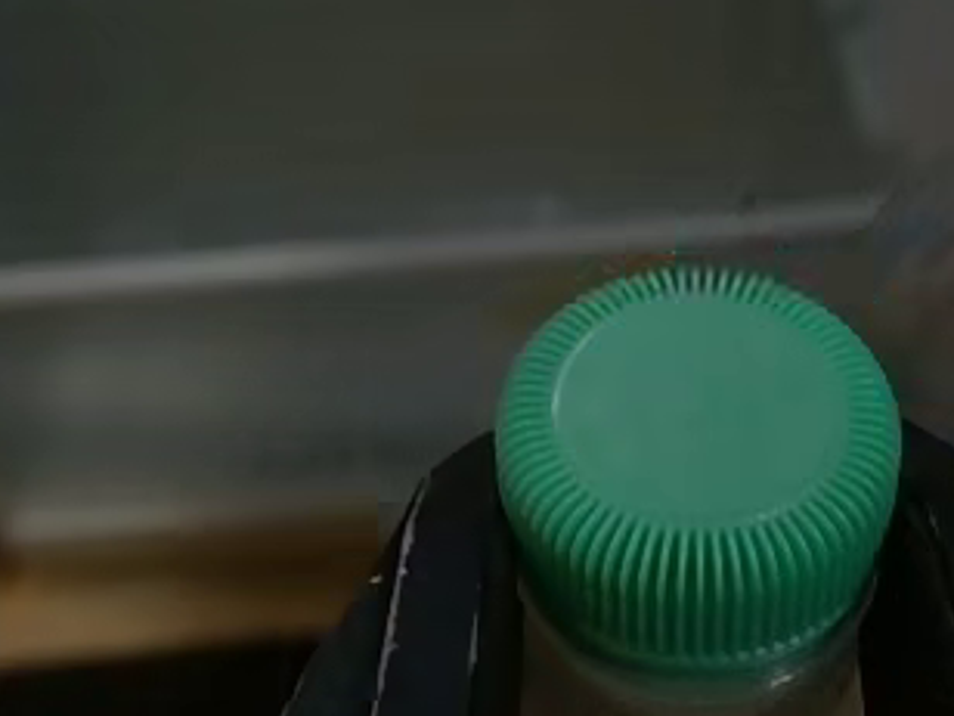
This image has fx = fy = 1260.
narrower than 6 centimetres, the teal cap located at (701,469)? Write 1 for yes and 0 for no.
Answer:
1
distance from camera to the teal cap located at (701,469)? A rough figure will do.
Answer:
8 centimetres
